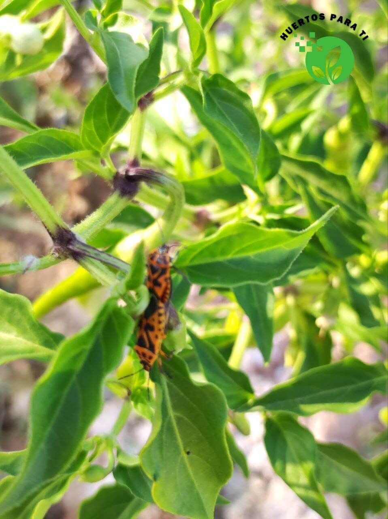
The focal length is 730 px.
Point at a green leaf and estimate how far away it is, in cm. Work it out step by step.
Position in the image: (245, 254)
Edge pixels: (178, 267), (335, 209)
Size in pixels = √((335 − 178)² + (267 − 209)²) = 167 px
Physical size ≈ 2.7 cm
Distance from the camera = focal length × physical size / size in pixels = 730 × 2.7 / 167 = 11.8 cm
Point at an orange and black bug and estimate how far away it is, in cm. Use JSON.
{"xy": [160, 274], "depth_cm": 11.7}
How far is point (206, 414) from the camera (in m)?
0.12
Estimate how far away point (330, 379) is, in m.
0.15
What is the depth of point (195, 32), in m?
0.12
